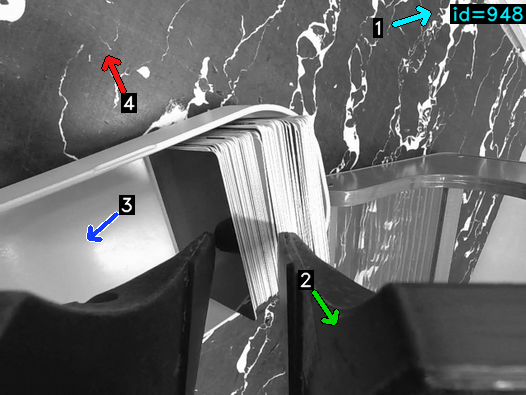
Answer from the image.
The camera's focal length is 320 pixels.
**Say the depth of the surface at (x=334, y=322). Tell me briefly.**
About 5.0 centimetres.

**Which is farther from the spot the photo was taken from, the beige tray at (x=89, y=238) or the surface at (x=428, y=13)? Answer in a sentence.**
It would be the surface at (x=428, y=13).

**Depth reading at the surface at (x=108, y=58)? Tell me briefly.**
Roughly 15.1 centimetres.

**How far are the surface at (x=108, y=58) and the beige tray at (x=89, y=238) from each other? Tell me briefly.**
About 8.8 centimetres.

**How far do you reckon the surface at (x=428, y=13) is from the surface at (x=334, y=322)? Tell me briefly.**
Around 30.3 centimetres.

